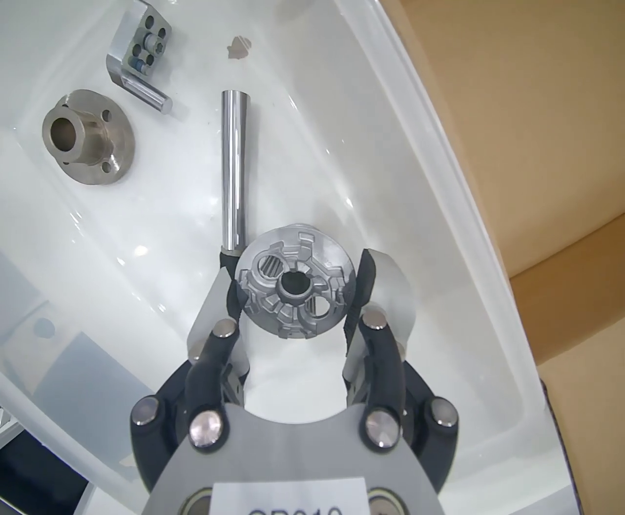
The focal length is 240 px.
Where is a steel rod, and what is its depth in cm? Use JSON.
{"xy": [235, 170], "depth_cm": 14.4}
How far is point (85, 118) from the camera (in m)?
0.131
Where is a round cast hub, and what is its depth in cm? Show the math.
Location: (293, 293)
Edges: (250, 244), (339, 319)
Size in the image = sqrt((339 - 250)**2 + (319 - 244)**2) = 116 px
Actual size ~ 5.6 cm
Distance = focal length * actual size / size in the image = 240 * 5.6 / 116 = 11.6 cm
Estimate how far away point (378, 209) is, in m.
0.158
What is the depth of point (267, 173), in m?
0.155
